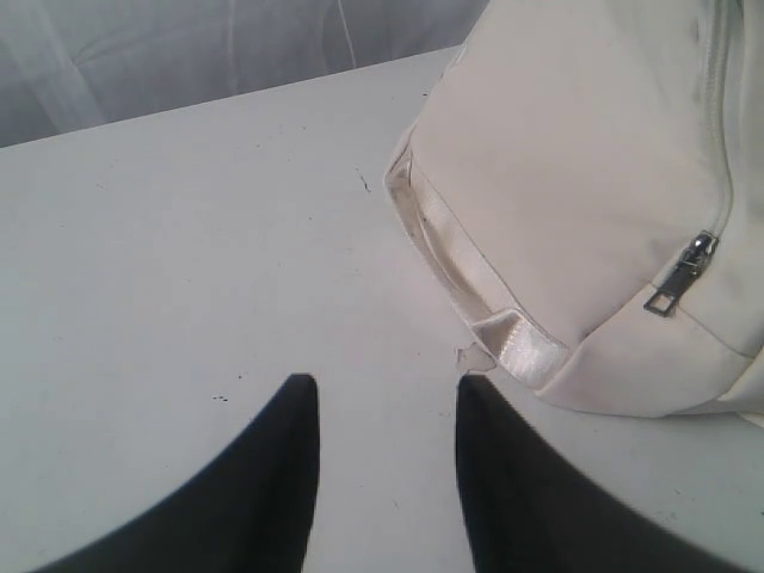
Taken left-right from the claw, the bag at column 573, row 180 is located 9.3 centimeters right.
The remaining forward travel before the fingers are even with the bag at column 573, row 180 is 18.2 centimeters.
